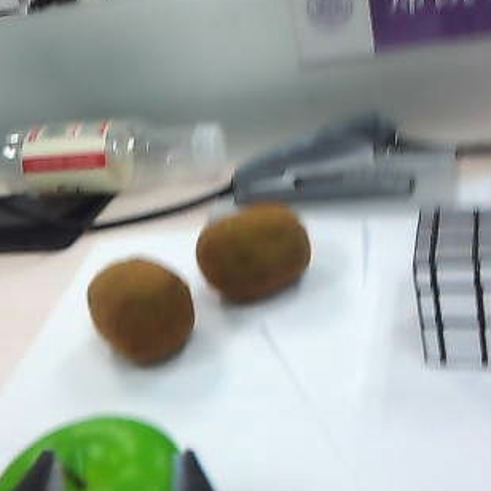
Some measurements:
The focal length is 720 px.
To get the kiwi near column 139, row 300 over to the grey stapler near column 359, row 160, would it have to go right or left in the image? right
In the wrist camera image, does the apple near column 115, row 458 need to be moved right or left to be at the grey stapler near column 359, row 160? right
The kiwi near column 139, row 300 stays where it is. Does the apple near column 115, row 458 need to move up or down in the image to get there? up
vertically in the picture, does the apple near column 115, row 458 go down or up to reach the grey stapler near column 359, row 160? up
